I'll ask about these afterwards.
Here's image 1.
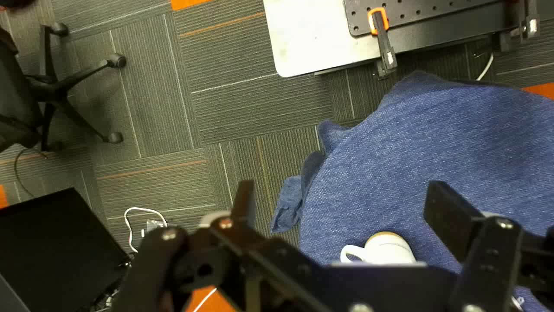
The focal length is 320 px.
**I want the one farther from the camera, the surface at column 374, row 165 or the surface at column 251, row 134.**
surface at column 251, row 134

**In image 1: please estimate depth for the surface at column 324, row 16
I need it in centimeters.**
60.0

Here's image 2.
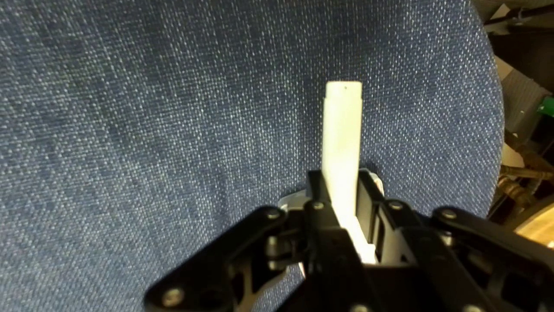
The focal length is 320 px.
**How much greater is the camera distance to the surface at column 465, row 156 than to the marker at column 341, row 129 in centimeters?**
15.3

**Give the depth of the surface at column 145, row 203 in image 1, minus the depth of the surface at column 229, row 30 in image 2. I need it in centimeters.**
138.4

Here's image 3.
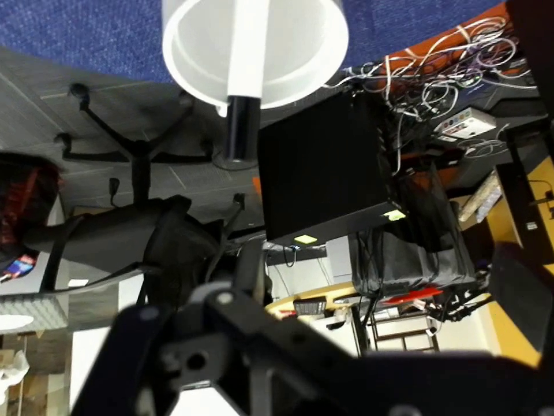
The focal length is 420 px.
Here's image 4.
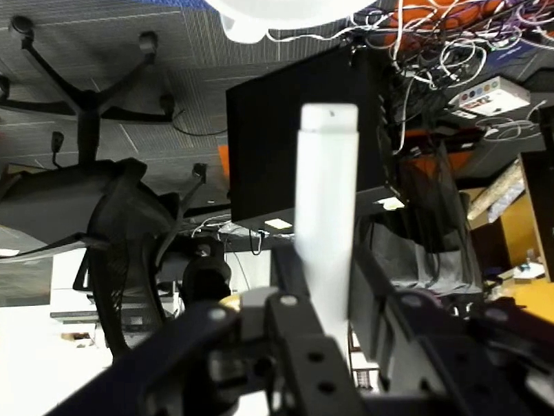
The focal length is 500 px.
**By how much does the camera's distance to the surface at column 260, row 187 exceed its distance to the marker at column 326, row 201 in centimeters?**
153.7

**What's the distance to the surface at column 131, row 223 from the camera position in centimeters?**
151.8

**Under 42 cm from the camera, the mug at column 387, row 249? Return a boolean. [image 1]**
false

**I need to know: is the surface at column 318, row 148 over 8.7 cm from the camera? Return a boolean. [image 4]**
true

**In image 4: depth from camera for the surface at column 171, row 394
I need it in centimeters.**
9.7

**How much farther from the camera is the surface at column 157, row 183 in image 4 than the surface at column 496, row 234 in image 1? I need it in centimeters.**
253.3

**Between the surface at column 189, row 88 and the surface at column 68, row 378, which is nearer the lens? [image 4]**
surface at column 189, row 88

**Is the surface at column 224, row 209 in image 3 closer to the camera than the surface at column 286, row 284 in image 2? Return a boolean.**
false

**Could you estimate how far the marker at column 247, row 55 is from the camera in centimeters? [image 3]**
20.5

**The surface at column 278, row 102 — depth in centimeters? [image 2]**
24.5

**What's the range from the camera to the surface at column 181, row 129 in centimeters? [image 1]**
149.2

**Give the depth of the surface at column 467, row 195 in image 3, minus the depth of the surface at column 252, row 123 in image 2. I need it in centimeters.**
297.8

